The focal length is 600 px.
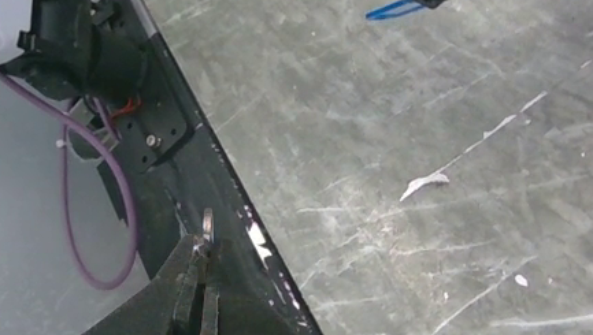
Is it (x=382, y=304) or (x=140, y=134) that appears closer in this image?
(x=382, y=304)

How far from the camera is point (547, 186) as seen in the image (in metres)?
0.37

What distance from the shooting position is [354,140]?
44.0 centimetres

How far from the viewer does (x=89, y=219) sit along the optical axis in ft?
1.86

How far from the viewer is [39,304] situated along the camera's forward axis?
1.924ft

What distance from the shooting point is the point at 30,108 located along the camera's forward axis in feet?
2.11

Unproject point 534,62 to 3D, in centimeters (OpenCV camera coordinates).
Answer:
(14.6, -6.5, 38.6)

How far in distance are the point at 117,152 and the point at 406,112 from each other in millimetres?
283

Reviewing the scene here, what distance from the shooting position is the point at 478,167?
15.47 inches

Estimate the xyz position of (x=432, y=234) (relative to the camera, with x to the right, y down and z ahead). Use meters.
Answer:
(0.088, 0.044, 0.401)

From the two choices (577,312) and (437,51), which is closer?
(577,312)

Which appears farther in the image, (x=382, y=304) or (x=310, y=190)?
(x=310, y=190)

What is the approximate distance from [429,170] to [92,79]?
291 millimetres

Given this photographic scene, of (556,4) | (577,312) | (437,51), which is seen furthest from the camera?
(437,51)

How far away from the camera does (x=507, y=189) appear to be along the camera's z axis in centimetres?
38.3

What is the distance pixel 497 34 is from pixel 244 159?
0.684 ft

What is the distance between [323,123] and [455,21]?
0.12m

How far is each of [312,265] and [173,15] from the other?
27.8 centimetres

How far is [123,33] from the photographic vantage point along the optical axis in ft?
1.87

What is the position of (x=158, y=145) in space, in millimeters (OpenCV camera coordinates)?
(-125, -20, 525)

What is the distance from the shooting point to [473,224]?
38.9 cm

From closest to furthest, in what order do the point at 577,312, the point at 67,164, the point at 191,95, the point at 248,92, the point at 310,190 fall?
the point at 577,312
the point at 310,190
the point at 248,92
the point at 191,95
the point at 67,164

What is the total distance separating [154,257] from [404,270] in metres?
0.23
